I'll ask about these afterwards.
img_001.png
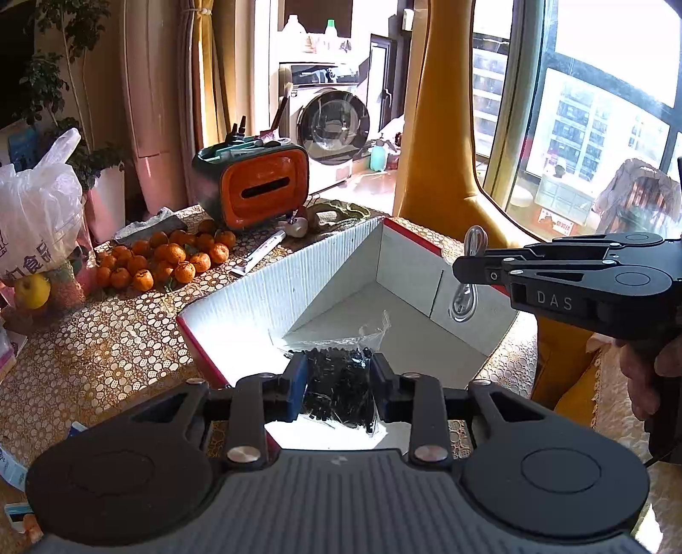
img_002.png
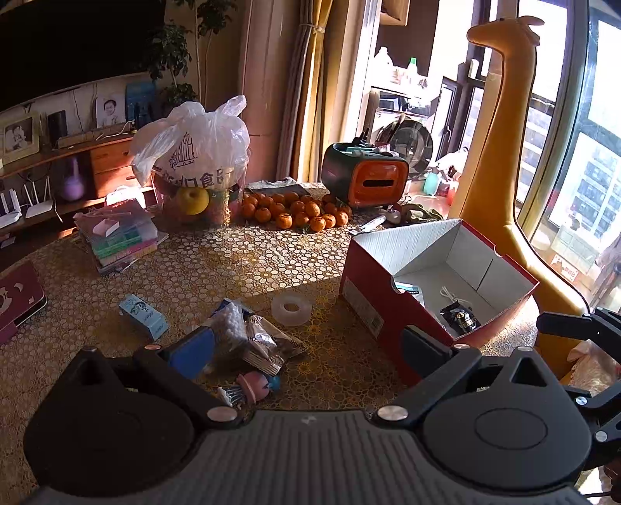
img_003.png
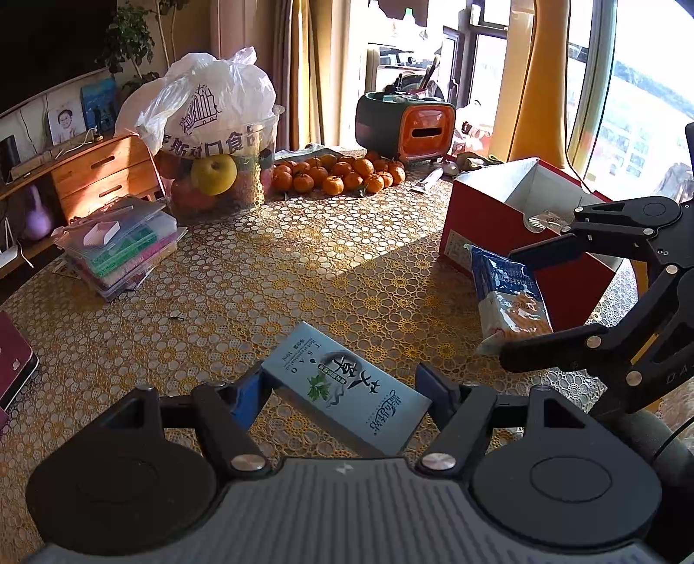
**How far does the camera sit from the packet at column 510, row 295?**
160mm

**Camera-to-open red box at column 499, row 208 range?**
304mm

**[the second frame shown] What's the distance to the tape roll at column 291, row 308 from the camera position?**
423mm

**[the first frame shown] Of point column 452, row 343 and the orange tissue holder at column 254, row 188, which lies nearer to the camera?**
Point column 452, row 343

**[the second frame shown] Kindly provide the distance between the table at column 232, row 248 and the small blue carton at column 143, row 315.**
233mm

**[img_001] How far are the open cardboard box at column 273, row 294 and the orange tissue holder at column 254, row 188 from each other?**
267mm

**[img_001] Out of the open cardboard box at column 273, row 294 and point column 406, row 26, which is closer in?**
The open cardboard box at column 273, row 294

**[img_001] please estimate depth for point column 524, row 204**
1901mm

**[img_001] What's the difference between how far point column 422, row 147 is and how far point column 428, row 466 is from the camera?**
619mm

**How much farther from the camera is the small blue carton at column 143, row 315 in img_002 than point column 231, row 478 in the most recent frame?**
283mm

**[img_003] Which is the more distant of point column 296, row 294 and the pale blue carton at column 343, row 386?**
Point column 296, row 294

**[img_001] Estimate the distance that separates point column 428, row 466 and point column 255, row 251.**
473mm

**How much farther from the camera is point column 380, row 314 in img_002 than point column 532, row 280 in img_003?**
198mm

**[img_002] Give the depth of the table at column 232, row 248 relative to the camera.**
536mm

